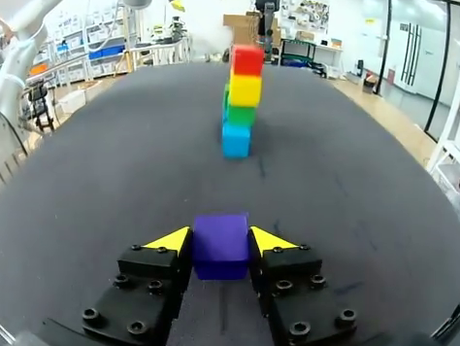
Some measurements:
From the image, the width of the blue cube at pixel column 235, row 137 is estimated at three centimetres.
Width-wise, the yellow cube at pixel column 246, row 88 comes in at three centimetres.
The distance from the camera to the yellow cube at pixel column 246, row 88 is twenty-one centimetres.
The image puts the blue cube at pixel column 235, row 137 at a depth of twenty-three centimetres.
